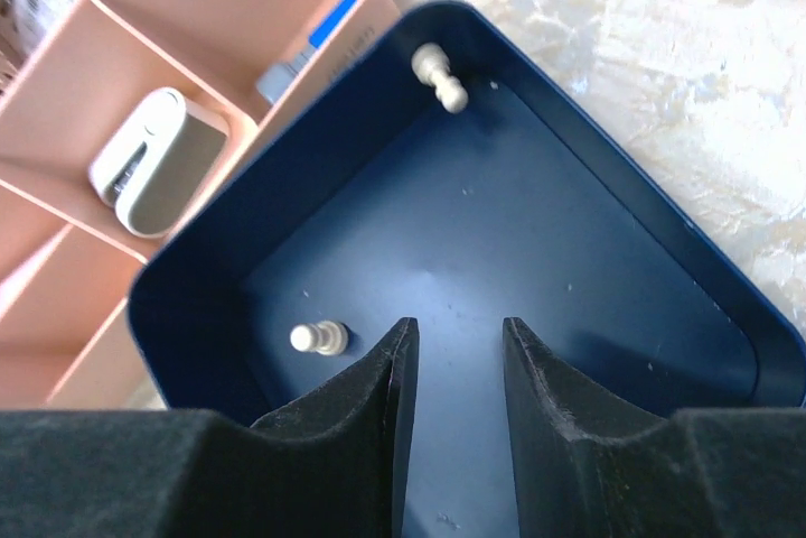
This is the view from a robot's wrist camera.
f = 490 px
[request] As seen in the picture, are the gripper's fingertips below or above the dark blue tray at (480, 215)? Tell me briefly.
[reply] The gripper's fingertips appear below the dark blue tray at (480, 215) in the picture.
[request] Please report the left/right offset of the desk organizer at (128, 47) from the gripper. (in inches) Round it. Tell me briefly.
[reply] Should be 6 in left.
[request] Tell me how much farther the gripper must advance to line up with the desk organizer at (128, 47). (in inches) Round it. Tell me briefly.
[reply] 5 in forward.
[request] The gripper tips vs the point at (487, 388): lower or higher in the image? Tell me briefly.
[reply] In the image, the gripper tips appear higher than the point at (487, 388).
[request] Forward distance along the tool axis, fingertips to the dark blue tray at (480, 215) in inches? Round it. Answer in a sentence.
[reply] It's 3 in.
